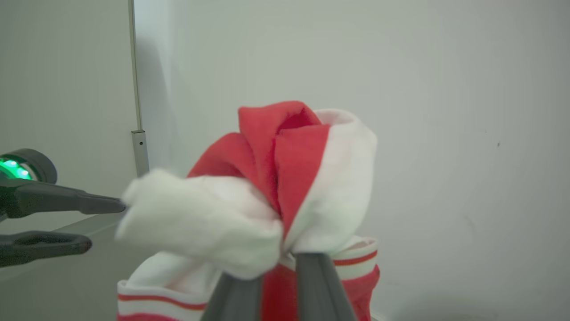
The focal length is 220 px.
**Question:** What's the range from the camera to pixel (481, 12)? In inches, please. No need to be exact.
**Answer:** 13 inches

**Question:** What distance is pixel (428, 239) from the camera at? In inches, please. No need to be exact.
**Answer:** 19 inches

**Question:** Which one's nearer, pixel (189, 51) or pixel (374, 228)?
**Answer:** pixel (374, 228)

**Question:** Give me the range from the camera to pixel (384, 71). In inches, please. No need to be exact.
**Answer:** 18 inches

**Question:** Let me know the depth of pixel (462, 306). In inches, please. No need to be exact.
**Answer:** 18 inches

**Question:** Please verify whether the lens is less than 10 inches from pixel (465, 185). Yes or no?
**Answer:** no

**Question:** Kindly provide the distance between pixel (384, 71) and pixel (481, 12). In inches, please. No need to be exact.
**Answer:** 7 inches

